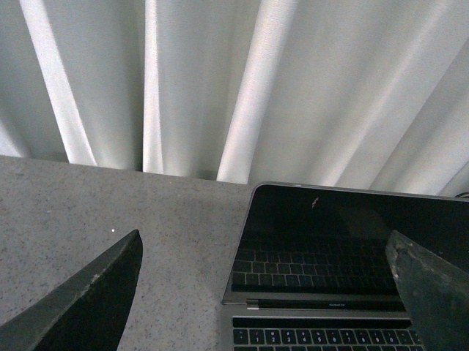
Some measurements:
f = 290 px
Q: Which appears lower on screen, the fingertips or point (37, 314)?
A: Point (37, 314).
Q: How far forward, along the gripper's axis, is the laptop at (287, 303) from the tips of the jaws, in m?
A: 0.159 metres.
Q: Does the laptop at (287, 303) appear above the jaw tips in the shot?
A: No.
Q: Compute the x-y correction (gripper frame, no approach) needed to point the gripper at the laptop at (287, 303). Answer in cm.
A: 5.7 centimetres to the right, 24.4 centimetres down.
